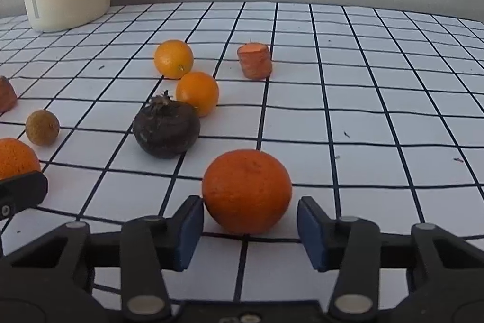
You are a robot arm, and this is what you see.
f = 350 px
(1) Let's figure out how wide the orange fruit at (245, 184) is. In cm, please. Digits only.
Solution: 3.7
(2) the depth at the small tan fruit at (42, 126)? In cm, please. Digits only.
Solution: 21.6
(3) need distance the orange fruit at (245, 184) to the small tan fruit at (42, 126)
In cm, please. Digits only.
Solution: 16.4
